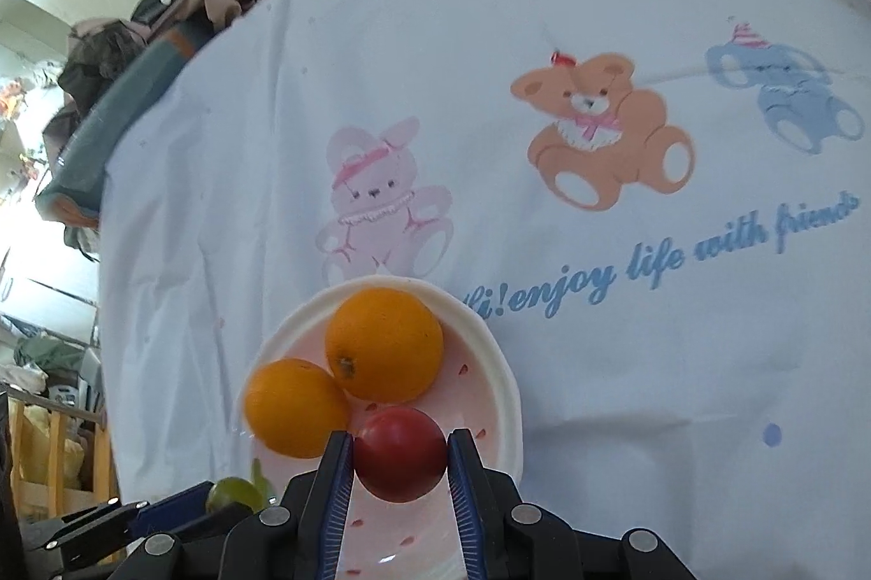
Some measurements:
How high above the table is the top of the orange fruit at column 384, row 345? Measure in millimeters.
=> Around 45 millimeters
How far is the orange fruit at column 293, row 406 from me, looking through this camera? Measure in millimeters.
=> Around 203 millimeters
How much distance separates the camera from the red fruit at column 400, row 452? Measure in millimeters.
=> Around 115 millimeters
